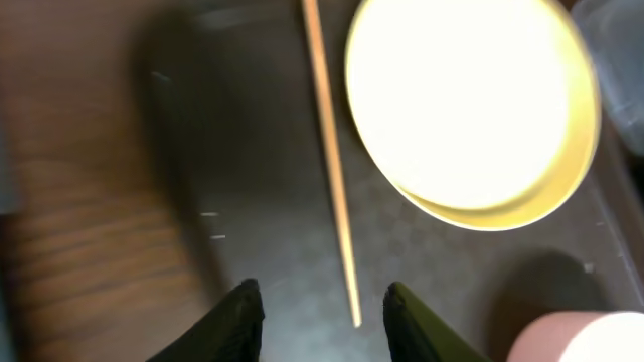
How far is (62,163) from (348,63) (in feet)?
0.56

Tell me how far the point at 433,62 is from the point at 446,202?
0.10 meters

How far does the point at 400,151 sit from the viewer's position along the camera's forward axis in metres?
0.21

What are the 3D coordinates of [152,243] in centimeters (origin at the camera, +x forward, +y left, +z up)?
(18.0, 9.5, -3.5)

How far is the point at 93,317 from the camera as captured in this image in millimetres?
171

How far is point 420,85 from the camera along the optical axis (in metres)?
0.22

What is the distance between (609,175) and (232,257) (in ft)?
0.93

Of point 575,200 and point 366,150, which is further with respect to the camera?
point 575,200

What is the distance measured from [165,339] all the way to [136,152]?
0.342 feet

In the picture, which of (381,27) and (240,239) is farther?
(381,27)

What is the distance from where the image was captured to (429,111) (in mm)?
223

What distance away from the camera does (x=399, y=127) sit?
21.6 centimetres

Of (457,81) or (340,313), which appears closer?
(340,313)

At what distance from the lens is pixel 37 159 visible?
17.4cm

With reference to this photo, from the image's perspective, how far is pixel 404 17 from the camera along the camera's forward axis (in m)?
0.22

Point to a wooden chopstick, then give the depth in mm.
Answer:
[330, 172], 204 mm

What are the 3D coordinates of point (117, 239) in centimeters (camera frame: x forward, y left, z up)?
(17.7, 11.3, -3.2)

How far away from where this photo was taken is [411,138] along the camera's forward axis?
0.712 feet
